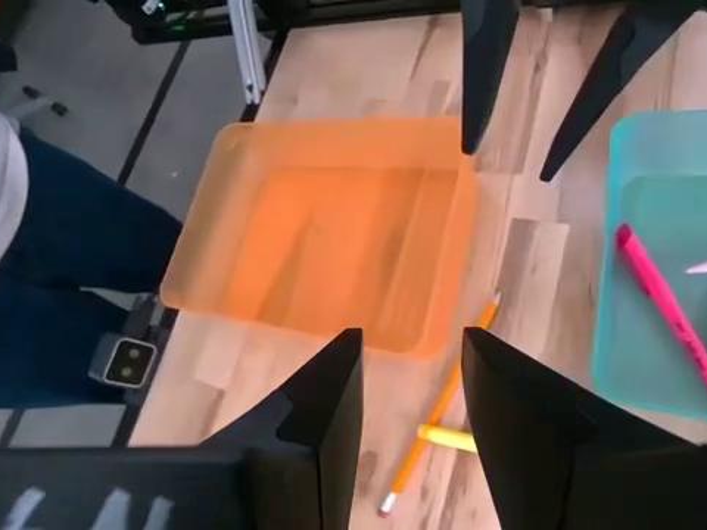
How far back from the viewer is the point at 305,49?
0.56 m

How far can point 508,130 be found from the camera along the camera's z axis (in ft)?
1.35

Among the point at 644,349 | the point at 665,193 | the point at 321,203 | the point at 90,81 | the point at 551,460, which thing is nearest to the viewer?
the point at 551,460

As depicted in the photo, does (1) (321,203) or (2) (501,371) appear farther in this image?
(1) (321,203)

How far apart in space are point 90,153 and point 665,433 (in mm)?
2700

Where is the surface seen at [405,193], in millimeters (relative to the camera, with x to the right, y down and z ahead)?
(48, -65, 435)

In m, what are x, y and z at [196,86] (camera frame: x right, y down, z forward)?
(-0.706, -0.807, 2.173)

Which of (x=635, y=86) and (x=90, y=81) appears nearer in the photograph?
(x=635, y=86)

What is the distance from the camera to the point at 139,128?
2.25 m

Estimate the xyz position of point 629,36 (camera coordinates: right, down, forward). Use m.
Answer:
(0.081, -0.067, 0.135)

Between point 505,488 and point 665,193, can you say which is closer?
point 505,488

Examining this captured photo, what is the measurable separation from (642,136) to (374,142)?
0.687ft

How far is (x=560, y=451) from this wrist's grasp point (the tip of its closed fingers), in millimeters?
50

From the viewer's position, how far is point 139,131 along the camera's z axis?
2.24 m

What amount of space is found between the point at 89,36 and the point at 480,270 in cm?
321.3

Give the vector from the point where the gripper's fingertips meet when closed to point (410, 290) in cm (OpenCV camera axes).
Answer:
(3.3, 0.3, 29.1)

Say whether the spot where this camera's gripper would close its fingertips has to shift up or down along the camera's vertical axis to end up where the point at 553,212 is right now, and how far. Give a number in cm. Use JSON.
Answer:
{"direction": "up", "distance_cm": 6.0}

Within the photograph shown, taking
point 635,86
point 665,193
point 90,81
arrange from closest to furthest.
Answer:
point 665,193, point 635,86, point 90,81

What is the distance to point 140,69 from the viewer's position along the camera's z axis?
2428 millimetres

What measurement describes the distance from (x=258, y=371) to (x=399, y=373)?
137 millimetres

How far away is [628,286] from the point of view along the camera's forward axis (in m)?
0.33

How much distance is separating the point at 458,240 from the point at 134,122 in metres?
2.30

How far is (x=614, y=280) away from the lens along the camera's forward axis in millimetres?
335

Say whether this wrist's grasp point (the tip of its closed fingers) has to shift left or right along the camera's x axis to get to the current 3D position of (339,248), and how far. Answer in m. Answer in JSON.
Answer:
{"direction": "left", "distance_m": 0.028}

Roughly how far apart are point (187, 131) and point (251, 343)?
6.104ft

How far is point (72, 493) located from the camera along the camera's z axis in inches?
1.42

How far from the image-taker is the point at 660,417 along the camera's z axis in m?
0.30
